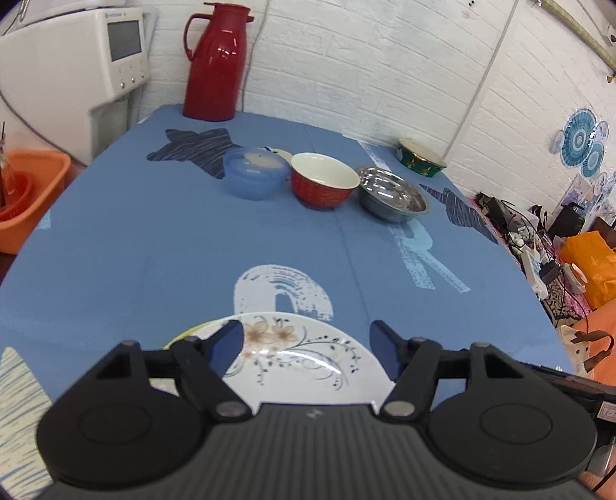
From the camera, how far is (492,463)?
3.7 centimetres

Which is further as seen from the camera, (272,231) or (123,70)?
(123,70)

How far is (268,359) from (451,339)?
0.757 ft

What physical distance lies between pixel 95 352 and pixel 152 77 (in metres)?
0.736

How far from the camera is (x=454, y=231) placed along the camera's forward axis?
540 millimetres

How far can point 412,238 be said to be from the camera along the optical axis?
18.08 inches

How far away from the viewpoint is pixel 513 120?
0.776 m

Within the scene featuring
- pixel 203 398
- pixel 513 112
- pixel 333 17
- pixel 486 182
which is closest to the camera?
pixel 203 398

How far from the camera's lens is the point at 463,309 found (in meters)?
0.368

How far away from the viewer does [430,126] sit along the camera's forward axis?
793 mm

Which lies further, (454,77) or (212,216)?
(454,77)

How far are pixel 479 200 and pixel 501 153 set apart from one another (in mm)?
217

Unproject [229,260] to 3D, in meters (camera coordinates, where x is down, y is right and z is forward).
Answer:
(0.005, -0.097, 0.305)

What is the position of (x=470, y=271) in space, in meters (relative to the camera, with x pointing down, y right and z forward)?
(0.027, 0.265, 0.451)

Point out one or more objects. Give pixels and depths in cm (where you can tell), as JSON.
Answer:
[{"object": "red bowl", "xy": [323, 180]}, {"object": "orange basin", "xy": [49, 198]}, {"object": "yellow-green rimmed plate", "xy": [180, 334]}, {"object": "blue plastic bowl", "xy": [253, 173]}, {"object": "green patterned bowl", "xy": [419, 157], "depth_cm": 70.1}, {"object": "steel bowl", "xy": [392, 194], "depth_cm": 50.6}]

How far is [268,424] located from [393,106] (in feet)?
2.844

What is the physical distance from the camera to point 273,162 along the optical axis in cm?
41.8

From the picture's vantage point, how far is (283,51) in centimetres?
60.0
